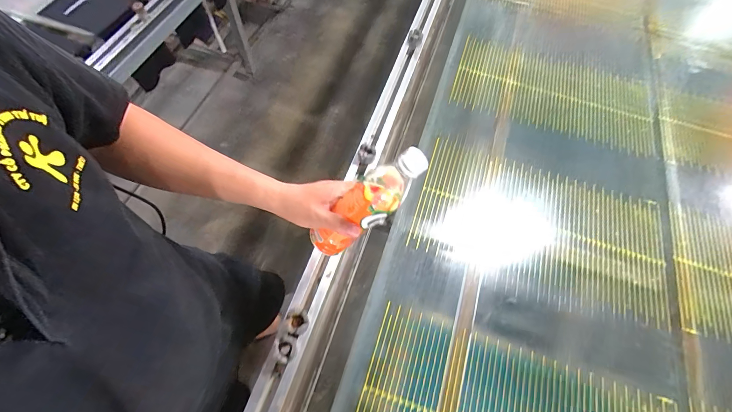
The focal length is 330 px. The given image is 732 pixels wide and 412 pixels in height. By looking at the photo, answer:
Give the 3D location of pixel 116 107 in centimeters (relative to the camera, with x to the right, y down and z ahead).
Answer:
(-27.6, -10.9, 36.0)

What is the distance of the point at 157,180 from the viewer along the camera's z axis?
424 mm

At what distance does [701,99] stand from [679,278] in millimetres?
620

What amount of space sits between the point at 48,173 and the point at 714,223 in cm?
108.6

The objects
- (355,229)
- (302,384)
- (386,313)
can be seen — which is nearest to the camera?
(355,229)

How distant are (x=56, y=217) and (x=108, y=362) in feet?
0.372

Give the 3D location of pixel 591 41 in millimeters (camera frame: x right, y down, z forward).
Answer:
(612, -445, 882)

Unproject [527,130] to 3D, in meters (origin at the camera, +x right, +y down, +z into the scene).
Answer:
(0.383, -0.179, 0.773)

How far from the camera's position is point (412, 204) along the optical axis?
65.1cm

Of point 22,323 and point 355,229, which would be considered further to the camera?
point 355,229

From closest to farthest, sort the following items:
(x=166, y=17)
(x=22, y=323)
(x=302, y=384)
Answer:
1. (x=22, y=323)
2. (x=302, y=384)
3. (x=166, y=17)

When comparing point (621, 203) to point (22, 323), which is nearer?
point (22, 323)

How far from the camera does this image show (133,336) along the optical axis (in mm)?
269

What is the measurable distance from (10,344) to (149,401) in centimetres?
15.7

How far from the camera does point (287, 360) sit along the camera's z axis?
1.629 feet

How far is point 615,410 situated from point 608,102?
758 millimetres

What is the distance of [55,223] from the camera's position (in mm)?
218

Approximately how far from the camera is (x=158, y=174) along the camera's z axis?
16.51 inches

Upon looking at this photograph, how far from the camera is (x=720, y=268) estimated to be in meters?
0.678

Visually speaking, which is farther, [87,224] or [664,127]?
[664,127]

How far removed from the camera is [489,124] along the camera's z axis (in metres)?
0.756

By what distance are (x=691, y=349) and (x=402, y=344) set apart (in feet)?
1.693

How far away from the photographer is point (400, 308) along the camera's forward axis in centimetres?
58.5
